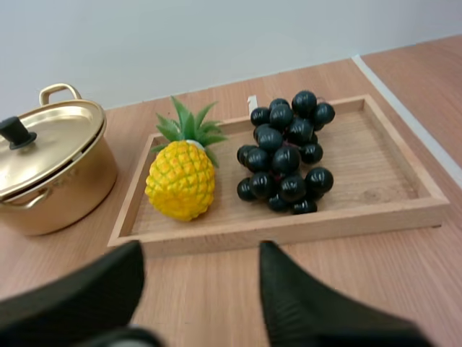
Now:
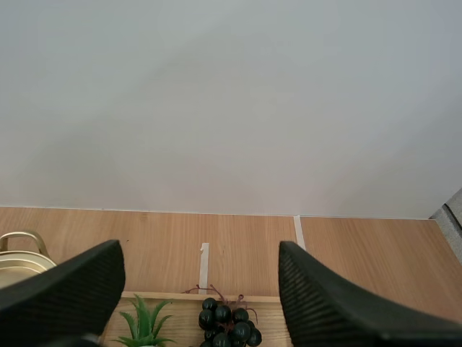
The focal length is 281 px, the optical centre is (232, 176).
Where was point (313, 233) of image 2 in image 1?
[380, 62]
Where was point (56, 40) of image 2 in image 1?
out of view
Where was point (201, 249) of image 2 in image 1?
[248, 101]
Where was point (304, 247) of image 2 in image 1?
[372, 73]
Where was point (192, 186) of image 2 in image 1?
[224, 32]
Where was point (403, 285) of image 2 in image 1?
out of view
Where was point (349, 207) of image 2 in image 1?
[420, 20]
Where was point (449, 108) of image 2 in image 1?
out of view
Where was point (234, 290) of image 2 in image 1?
hidden
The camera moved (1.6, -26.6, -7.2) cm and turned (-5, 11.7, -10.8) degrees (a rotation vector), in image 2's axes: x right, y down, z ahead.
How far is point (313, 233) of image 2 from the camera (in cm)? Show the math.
Same point in image 1: (380, 62)
Lens distortion: small
With the camera's turn undone = (380, 62) rotated by (5, -11.7, 10.8) degrees = (336, 67)
Parallax in y = 67 - 233 = -166 px
Pixels from centre = 67 - 176 = -109 px
Depth = (focal length · move down - pixels from centre · move ahead) / parallax = (281 · (-26.6) - (-109) · (-7.2)) / (-166) = (-7474.6 - 784.8) / (-166) = -8259.4 / (-166) = 49.8 cm
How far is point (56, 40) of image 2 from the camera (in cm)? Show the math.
Same point in image 1: out of view, so can't triangulate
Depth ≈ 27.6 cm
